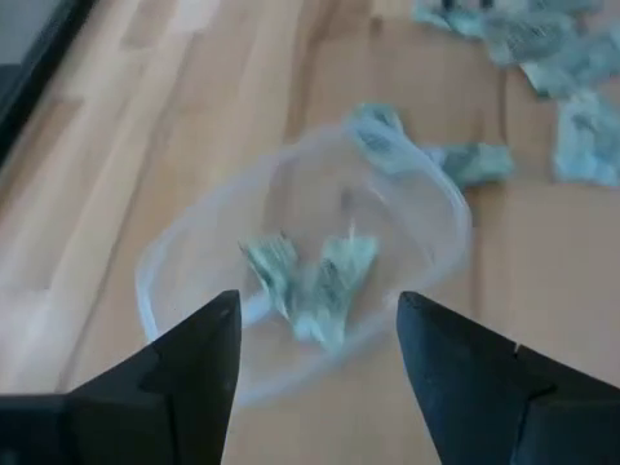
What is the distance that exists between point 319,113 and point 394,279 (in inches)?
4.88

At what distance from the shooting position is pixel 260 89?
294 mm

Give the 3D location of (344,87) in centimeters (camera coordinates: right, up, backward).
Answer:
(2.2, 9.6, -28.0)

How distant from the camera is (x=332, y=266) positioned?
215 mm

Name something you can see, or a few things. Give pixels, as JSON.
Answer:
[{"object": "clear tub", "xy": [305, 270]}]

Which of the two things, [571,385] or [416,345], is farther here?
[416,345]

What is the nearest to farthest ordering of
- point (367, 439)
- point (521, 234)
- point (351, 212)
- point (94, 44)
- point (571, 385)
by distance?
point (571, 385) < point (367, 439) < point (521, 234) < point (351, 212) < point (94, 44)

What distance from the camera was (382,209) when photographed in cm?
23.3

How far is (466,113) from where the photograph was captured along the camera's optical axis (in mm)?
252

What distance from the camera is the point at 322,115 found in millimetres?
273

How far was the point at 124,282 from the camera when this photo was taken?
24.4 cm

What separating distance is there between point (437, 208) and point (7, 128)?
32.9 centimetres

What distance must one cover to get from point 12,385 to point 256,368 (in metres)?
0.147

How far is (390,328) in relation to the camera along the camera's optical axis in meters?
0.204

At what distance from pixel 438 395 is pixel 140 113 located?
0.298 metres

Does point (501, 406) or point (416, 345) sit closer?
point (501, 406)

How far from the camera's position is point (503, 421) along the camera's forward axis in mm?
66

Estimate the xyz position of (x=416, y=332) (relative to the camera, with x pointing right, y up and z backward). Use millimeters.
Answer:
(24, -22, -95)
